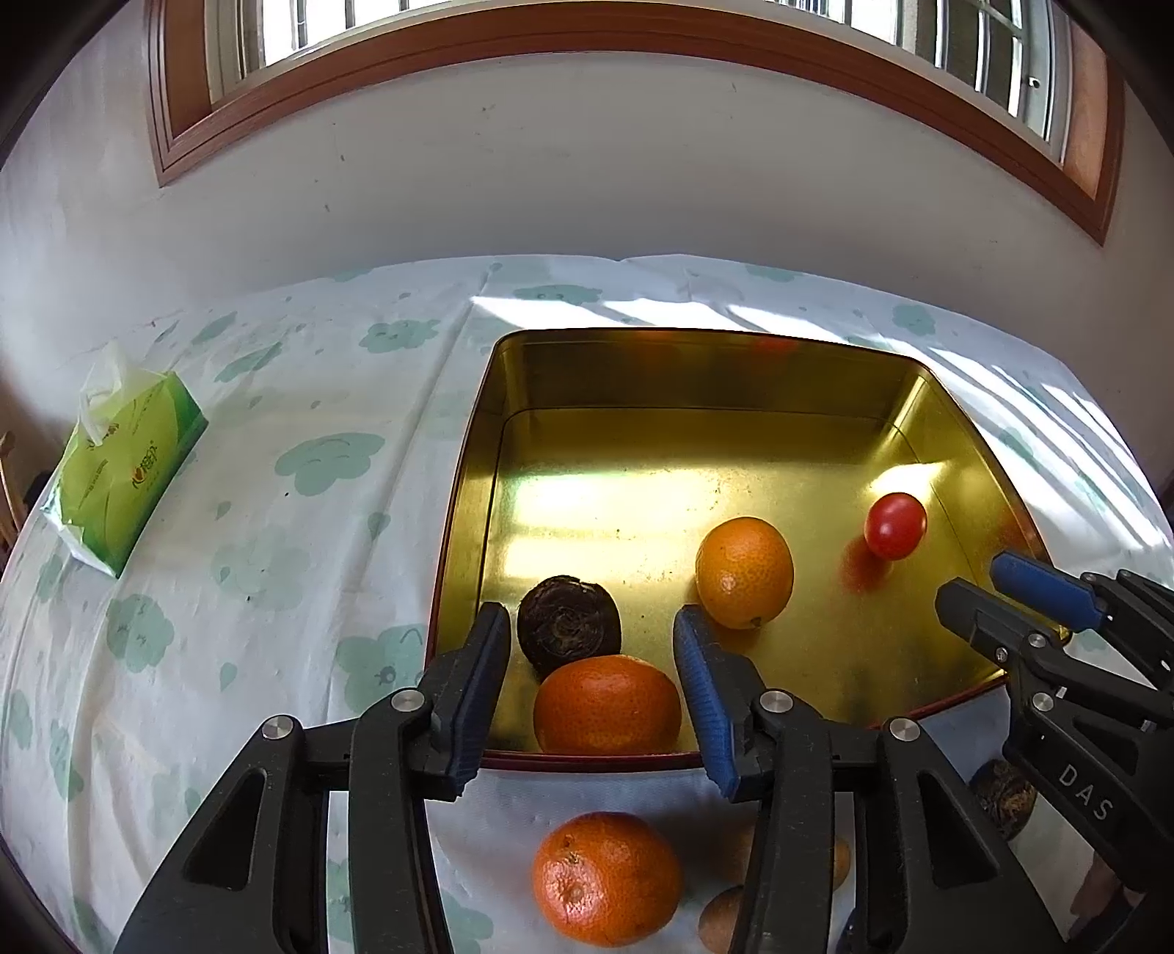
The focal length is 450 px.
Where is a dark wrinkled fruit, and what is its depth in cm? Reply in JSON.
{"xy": [569, 624], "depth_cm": 13.5}
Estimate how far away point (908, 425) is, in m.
0.220
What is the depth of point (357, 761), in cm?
5.7
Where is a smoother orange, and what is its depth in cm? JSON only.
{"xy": [745, 573], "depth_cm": 14.1}
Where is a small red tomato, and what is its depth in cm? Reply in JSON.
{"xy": [896, 525], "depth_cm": 15.8}
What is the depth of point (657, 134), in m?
0.373
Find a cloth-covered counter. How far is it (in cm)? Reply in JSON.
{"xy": [243, 558], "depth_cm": 17.2}
